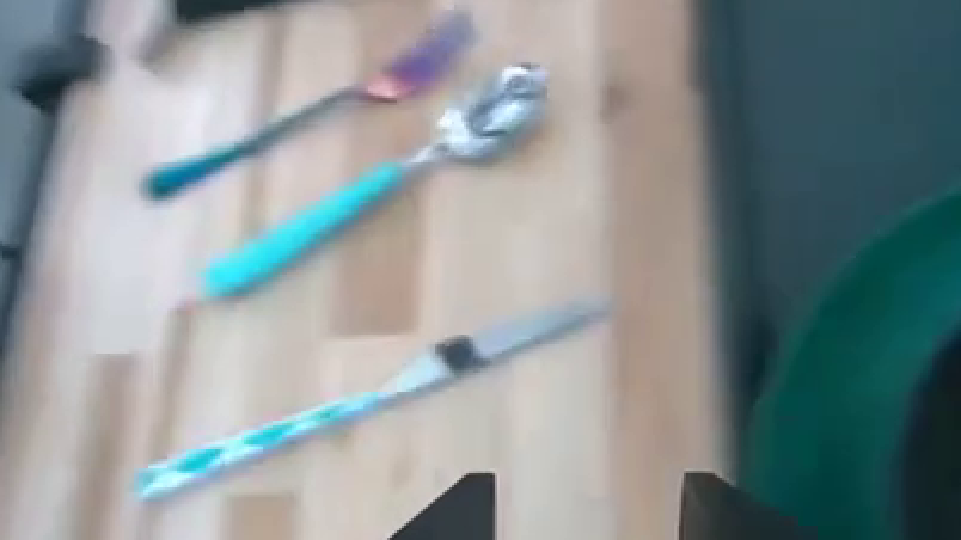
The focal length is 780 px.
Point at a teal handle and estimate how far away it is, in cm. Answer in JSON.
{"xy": [242, 268], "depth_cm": 38.8}
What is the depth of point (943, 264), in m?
0.30
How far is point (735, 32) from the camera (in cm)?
38.3
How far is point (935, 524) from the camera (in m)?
0.24
